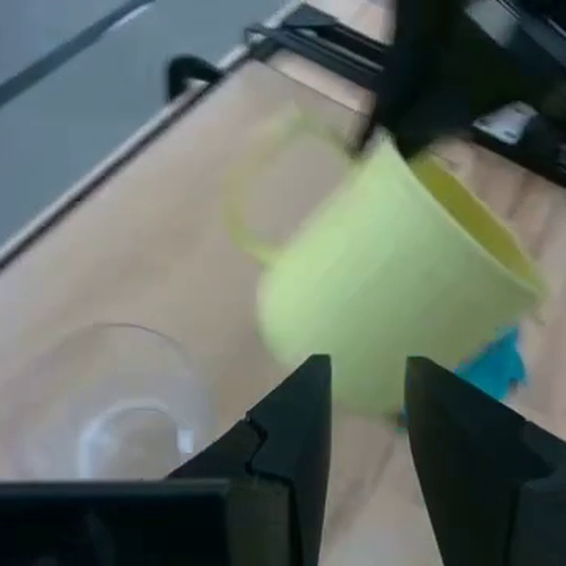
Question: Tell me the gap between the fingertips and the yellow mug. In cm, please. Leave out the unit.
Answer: 6.2

